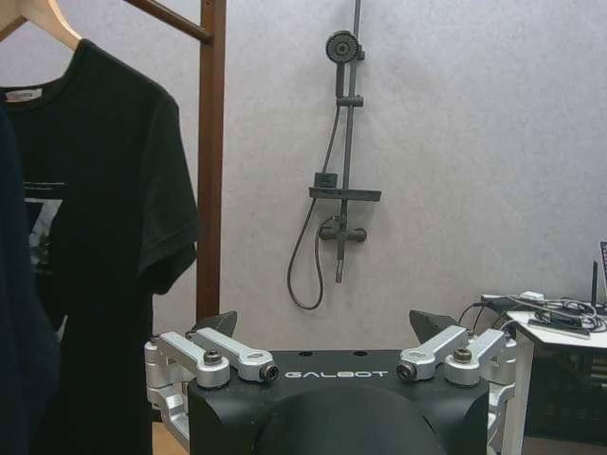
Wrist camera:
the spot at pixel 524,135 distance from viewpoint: 1.44 meters
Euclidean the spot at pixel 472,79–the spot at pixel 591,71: 0.43 meters
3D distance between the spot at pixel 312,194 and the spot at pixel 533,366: 0.99 meters
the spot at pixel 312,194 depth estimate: 1.44 meters
